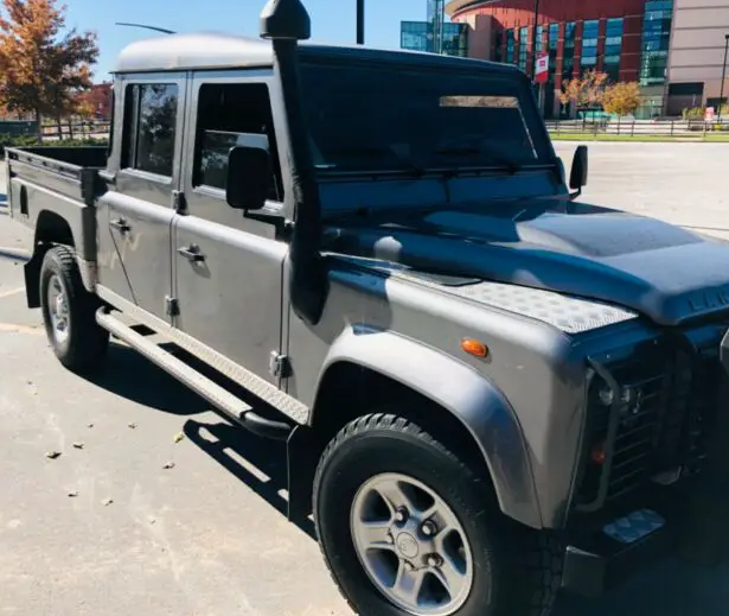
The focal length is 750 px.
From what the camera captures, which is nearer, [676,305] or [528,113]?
[676,305]

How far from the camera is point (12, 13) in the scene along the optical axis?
103 ft

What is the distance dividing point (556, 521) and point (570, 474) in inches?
6.0

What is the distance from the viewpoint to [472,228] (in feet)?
9.86

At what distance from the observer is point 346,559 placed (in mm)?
2813

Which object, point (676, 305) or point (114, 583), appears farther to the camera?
point (114, 583)

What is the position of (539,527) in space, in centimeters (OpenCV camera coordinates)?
(50, 63, 215)

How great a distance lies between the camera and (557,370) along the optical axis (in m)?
2.05

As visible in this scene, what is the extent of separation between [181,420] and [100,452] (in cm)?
60

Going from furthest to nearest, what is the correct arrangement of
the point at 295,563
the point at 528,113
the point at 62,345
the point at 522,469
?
the point at 62,345
the point at 528,113
the point at 295,563
the point at 522,469

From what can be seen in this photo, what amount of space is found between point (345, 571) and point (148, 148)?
2570mm

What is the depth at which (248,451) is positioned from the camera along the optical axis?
439 cm

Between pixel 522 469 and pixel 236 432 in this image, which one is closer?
pixel 522 469

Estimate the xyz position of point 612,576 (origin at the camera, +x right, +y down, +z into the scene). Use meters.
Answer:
(0.72, 0.78, 2.19)

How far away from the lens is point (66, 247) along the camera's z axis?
17.6 ft

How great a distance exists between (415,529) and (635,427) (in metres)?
0.83

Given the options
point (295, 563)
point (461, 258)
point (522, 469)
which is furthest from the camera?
point (295, 563)

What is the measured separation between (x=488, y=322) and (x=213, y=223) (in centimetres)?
174

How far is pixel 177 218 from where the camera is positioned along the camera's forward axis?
12.4ft

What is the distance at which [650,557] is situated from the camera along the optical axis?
2290mm

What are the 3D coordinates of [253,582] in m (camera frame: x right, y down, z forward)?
(-0.47, 1.15, 3.16)

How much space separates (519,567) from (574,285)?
0.91 meters

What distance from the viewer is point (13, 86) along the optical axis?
3061cm
